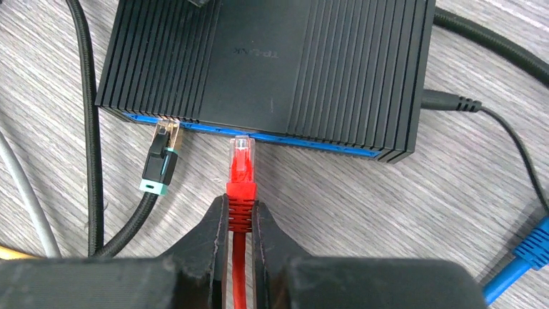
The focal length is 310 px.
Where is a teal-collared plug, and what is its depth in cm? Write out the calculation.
Position in the image: (163, 154)
Opposite edges: (152, 192), (172, 120)
Span in pixels = sqrt((172 - 152)^2 + (192 - 120)^2) = 75 px
True span: about 3.6 cm
Depth = focal length * true span / span in pixels = 310 * 3.6 / 75 = 14.9 cm
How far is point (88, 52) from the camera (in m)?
0.159
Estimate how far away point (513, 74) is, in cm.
14.3
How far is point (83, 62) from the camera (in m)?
0.158
